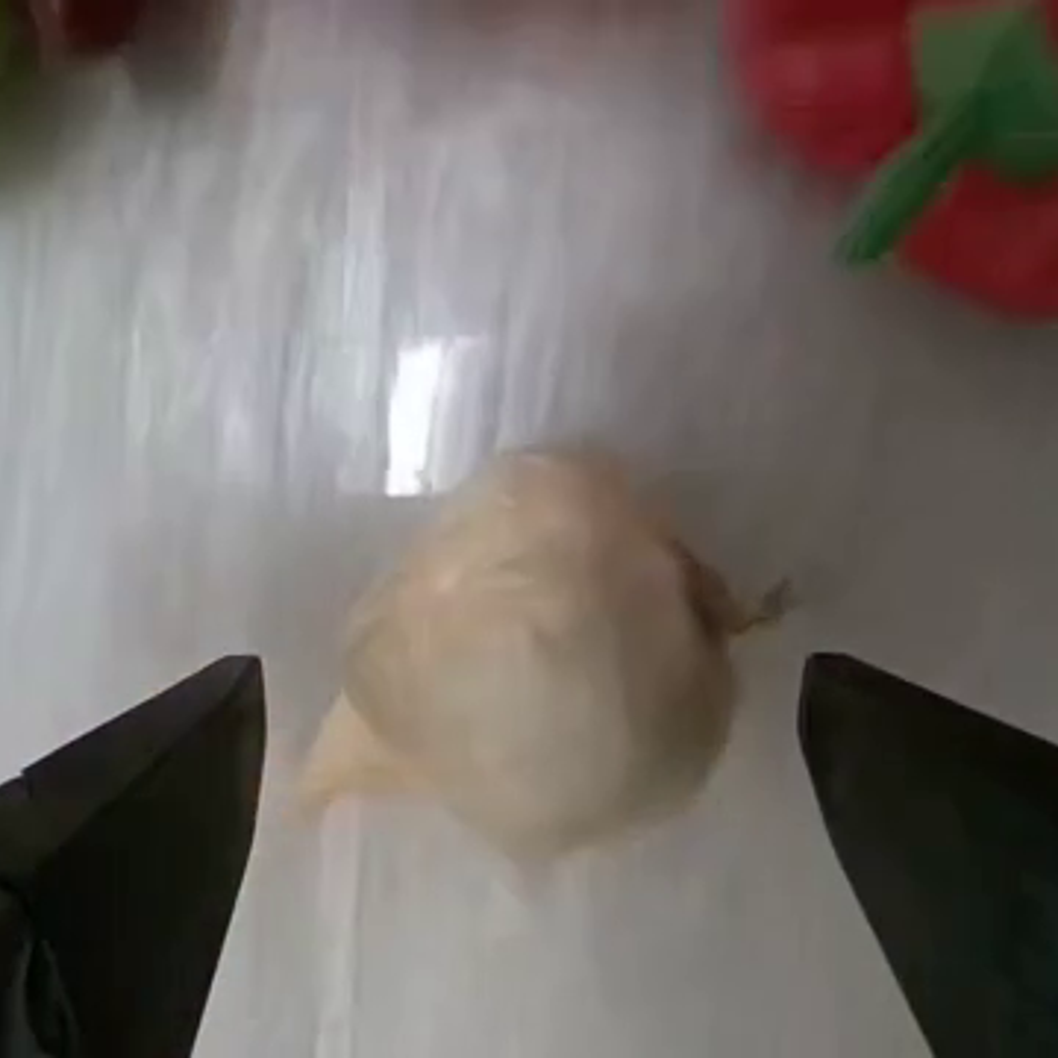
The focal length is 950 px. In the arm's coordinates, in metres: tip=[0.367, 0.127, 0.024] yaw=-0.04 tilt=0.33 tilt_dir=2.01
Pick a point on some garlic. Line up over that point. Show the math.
Garlic: pixel (530, 639)
Spot straight below the gripper: (532, 704)
Error right in the image ≈ 0.000 m
Error up in the image ≈ 0.008 m
Image right, in the arm's axes = (cos(yaw), sin(yaw)) = (cos(-0.04), sin(-0.04)) = (0.999, -0.040)
Image up, in the arm's axes = (-sin(yaw), cos(yaw)) = (0.040, 0.999)
Move = error right × image right + error up × image up = 0.000 × (0.999, -0.040) + 0.008 × (0.040, 0.999) = (0.000, 0.008) m
New position = tip + move = (0.367, 0.127) + (0.000, 0.008) = (0.367, 0.135) m
Length of the move = √(0.000² + 0.008²) = 0.008 m
Lined up already (within 0.02 m)? 0.008 < 0.02, so yes
